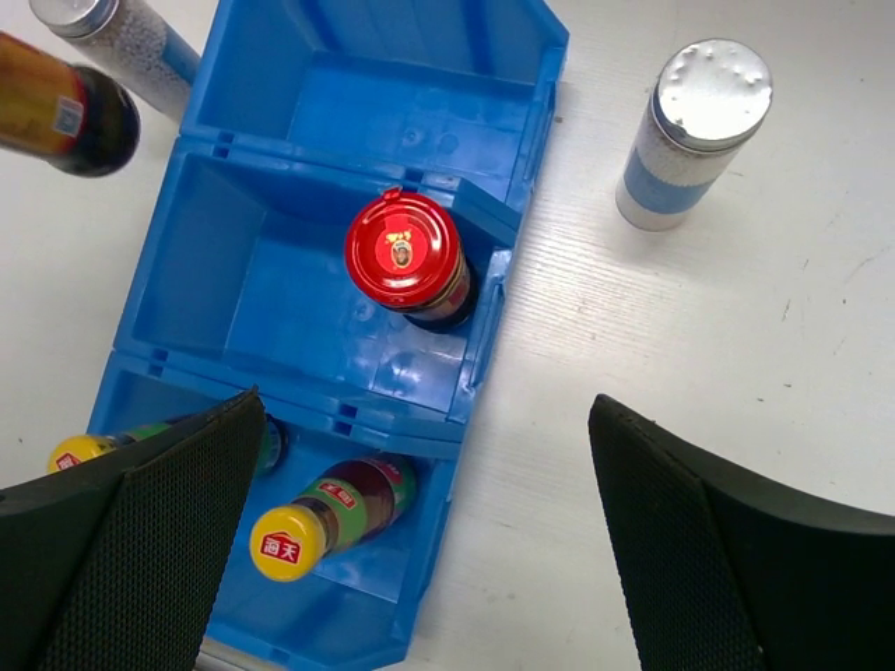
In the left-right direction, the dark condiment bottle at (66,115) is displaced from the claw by 0.202 metres left.
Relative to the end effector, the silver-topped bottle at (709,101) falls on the right.
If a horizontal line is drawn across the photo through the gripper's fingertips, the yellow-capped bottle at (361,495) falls below it.
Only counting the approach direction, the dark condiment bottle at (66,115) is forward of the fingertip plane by 0.198 metres.
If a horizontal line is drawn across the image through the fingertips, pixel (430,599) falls below it.
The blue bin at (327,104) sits 0.412 metres from the gripper's fingertips.
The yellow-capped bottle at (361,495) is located 0.179 metres from the end effector's fingertips.
